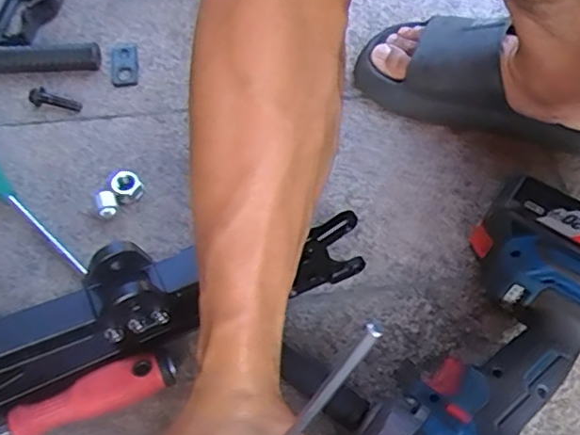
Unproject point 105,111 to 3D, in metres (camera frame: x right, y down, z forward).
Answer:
(-0.174, -0.100, 0.572)

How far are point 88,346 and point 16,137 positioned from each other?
0.822 feet

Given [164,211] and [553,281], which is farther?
[164,211]

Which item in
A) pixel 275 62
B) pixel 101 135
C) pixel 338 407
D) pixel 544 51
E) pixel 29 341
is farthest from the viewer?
pixel 101 135

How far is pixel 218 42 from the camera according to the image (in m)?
0.290

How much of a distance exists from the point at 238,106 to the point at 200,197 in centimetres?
5.2

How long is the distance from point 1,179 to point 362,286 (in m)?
0.321

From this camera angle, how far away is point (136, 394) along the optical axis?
0.423m

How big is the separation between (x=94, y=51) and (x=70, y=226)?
196mm

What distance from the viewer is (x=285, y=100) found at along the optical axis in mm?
300

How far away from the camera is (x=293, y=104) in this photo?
303 mm

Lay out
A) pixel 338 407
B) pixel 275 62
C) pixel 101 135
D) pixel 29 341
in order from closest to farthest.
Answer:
pixel 275 62
pixel 29 341
pixel 338 407
pixel 101 135

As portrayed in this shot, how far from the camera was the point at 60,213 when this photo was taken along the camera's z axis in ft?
1.690

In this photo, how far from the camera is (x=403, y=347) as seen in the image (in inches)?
18.66

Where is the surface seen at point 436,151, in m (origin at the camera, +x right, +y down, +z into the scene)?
(0.134, -0.061, 0.568)

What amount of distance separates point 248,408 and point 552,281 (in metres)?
0.236

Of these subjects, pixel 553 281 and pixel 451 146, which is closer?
pixel 553 281

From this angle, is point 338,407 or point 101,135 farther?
point 101,135

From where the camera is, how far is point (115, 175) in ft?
1.715

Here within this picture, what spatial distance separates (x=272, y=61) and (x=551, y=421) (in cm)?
33.1

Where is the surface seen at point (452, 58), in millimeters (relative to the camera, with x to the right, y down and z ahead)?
(143, -140, 544)

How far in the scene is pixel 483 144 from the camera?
1.880 ft

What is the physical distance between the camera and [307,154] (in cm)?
31.7
